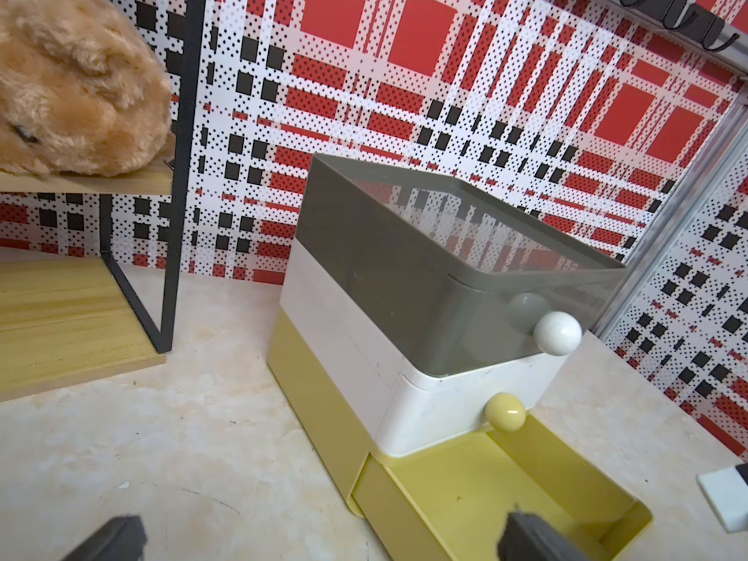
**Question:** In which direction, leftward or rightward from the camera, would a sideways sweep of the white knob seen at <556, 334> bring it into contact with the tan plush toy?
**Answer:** leftward

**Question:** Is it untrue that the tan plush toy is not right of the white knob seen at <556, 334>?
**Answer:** no

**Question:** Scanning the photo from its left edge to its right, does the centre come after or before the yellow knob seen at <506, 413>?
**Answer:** before

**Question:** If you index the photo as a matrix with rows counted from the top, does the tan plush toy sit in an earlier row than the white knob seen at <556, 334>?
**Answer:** yes

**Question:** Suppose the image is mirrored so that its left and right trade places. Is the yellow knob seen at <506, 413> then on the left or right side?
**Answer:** left

